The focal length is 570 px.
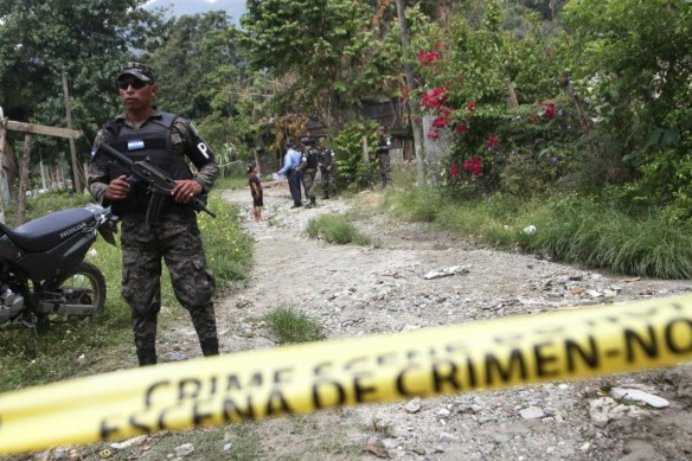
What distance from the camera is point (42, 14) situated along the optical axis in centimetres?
2182

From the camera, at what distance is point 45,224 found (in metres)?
4.08

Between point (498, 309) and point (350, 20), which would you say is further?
point (350, 20)

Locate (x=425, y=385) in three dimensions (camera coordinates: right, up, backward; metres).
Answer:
(0.19, -0.37, -1.34)

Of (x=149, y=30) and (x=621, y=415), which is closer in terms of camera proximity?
(x=621, y=415)

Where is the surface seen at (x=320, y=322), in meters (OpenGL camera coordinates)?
(-0.21, -0.75, -4.61)

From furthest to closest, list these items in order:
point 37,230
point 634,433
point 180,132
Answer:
point 37,230, point 180,132, point 634,433

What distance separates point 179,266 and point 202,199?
1.38 ft

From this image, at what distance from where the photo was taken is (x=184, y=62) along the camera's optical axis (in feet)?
122

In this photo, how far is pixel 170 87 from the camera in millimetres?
34374

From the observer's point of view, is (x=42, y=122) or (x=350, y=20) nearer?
(x=350, y=20)

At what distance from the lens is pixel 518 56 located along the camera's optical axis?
8.74 metres

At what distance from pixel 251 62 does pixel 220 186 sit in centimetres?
770

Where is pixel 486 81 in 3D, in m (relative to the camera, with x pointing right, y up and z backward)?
(2.11, 2.25, -8.54)

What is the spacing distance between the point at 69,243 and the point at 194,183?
155 centimetres

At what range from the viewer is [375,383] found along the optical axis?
1358mm

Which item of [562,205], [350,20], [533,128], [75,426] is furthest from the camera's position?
[350,20]

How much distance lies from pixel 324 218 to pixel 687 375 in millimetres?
7033

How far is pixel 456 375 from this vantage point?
4.40 ft

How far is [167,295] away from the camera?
5.31 m

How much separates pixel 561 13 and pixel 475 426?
5104 millimetres

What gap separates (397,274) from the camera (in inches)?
226

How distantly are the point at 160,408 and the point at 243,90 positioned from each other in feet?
84.8
